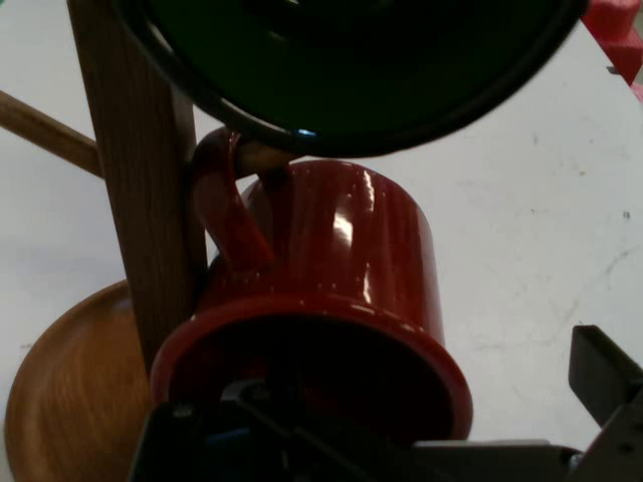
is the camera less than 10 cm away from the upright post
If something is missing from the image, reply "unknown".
No
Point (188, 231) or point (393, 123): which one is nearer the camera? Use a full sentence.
In this photo, of point (188, 231) and point (393, 123), the one closer to the camera is point (393, 123).
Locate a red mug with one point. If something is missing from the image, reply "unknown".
(333, 301)
